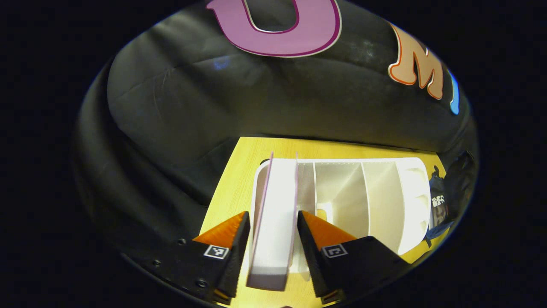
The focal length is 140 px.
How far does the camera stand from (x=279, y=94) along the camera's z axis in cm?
29.3

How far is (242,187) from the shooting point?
14.48 inches

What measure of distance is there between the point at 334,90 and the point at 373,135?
0.235 metres

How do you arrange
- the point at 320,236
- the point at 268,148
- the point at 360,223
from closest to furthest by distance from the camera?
1. the point at 320,236
2. the point at 360,223
3. the point at 268,148

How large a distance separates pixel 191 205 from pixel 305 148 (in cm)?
54.8

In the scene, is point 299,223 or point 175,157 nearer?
point 299,223

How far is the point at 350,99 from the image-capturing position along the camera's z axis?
26.3 cm

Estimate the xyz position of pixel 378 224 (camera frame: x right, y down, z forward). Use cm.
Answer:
(22.6, 16.4, 19.2)

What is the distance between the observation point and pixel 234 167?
16.16 inches

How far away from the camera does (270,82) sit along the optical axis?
266 mm

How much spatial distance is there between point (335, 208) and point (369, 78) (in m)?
0.350

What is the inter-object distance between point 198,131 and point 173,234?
49.6cm

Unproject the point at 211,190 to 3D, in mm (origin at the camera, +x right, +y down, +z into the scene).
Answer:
(-261, 159, 528)

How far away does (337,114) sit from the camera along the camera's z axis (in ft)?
1.049

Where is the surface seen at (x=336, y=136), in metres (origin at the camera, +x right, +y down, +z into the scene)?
(0.204, -0.075, 0.406)

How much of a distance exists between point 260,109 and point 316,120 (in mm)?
158

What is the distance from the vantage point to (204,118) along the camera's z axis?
0.362 m

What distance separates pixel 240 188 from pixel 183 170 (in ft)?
0.815

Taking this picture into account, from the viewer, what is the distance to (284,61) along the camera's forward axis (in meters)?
0.213

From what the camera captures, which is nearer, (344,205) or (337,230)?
(337,230)

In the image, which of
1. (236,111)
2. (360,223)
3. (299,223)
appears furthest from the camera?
(236,111)

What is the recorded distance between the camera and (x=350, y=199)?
212mm

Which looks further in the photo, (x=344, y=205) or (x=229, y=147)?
(x=229, y=147)
